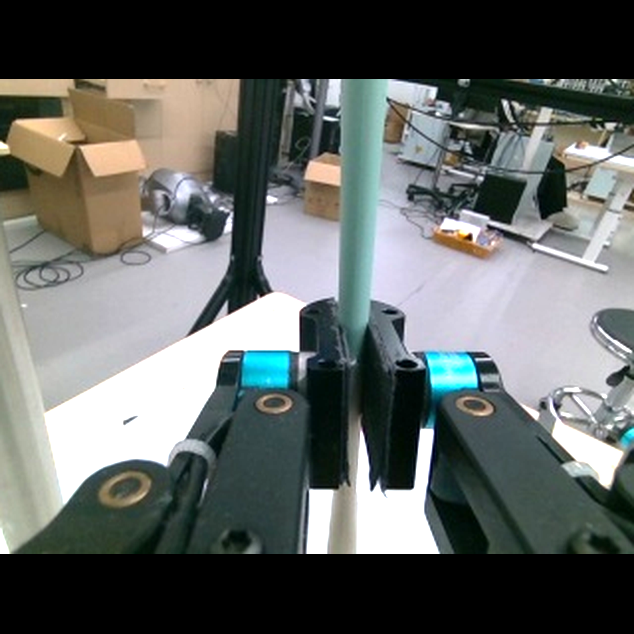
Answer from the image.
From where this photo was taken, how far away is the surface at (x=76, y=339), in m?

1.51

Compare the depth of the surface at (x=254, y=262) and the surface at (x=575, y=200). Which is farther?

surface at (x=575, y=200)

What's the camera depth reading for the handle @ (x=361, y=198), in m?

0.08

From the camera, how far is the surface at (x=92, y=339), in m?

1.53

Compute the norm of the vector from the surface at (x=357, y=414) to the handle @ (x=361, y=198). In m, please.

0.05

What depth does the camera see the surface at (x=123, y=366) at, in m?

1.43

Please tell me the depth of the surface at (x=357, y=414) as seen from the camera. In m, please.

0.10

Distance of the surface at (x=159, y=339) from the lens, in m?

1.59

